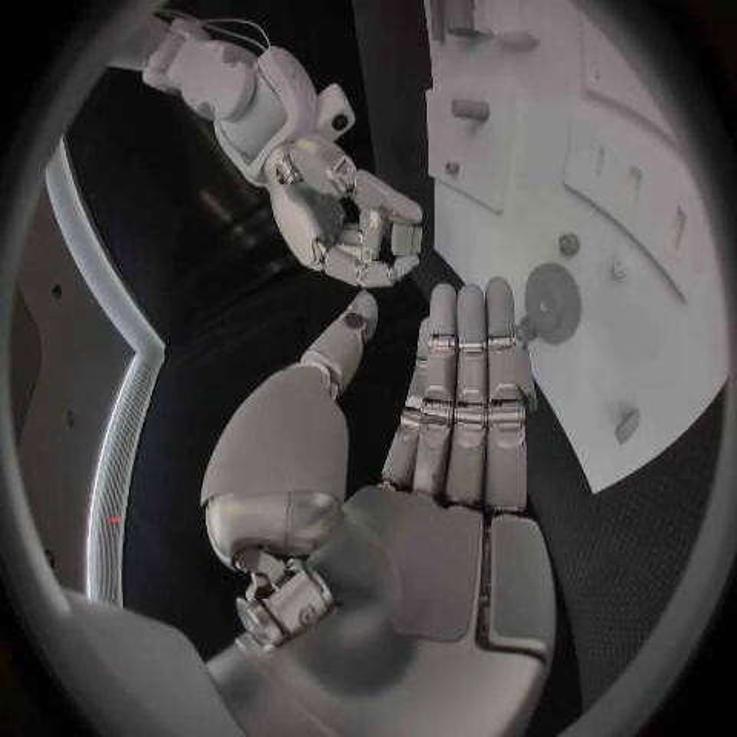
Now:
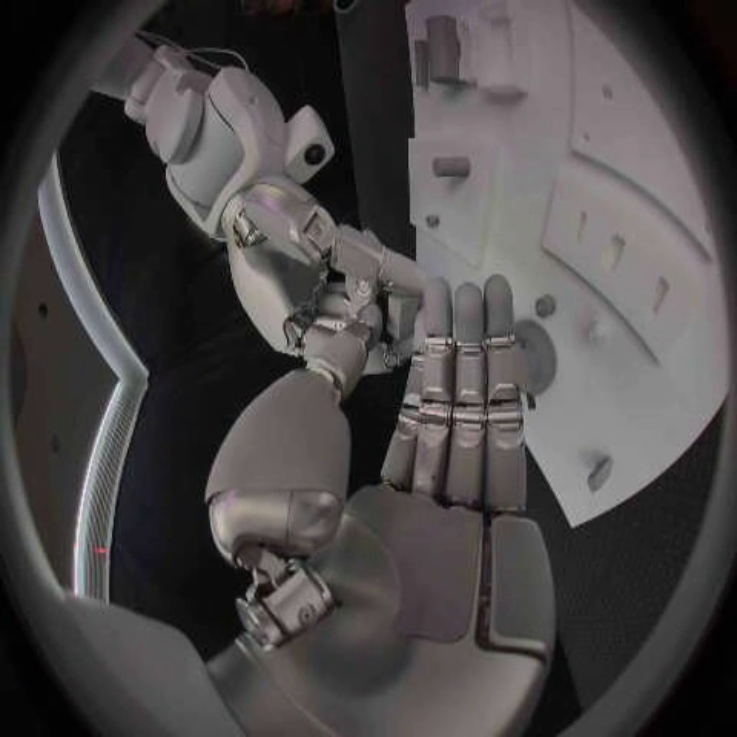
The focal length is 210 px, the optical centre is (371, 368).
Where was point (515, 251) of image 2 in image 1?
[536, 191]
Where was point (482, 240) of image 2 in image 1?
[503, 182]
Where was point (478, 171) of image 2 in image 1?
[496, 115]
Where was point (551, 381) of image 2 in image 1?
[576, 327]
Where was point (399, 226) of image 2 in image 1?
[417, 181]
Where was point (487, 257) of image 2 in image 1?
[508, 200]
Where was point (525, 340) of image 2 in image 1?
[549, 280]
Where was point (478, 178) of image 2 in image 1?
[496, 122]
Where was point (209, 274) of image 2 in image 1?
[223, 245]
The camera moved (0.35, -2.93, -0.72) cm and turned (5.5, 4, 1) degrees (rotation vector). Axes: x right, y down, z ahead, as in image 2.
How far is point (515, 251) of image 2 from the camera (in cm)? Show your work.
Match in image 1: (536, 191)
Lens distortion: too large to triangulate
Depth by eye ≈ 15.5 cm
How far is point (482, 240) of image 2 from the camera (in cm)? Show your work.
Match in image 1: (503, 182)
Lens distortion: too large to triangulate
Depth by eye ≈ 18.3 cm
